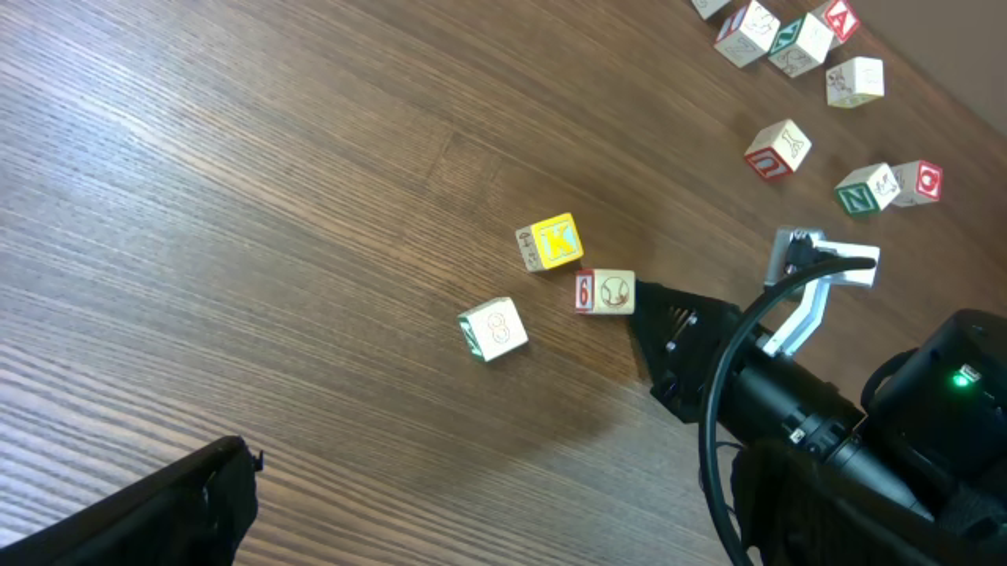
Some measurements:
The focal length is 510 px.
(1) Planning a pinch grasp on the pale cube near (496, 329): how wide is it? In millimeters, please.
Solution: I'd put it at 34 millimeters.
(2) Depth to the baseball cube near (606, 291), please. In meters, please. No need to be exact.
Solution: I'd estimate 0.33 meters.
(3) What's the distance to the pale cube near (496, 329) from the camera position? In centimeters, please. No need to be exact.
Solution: The pale cube near (496, 329) sits about 31 centimeters away.
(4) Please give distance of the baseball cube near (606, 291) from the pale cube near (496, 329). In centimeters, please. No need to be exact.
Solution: Estimated: 8 centimeters.
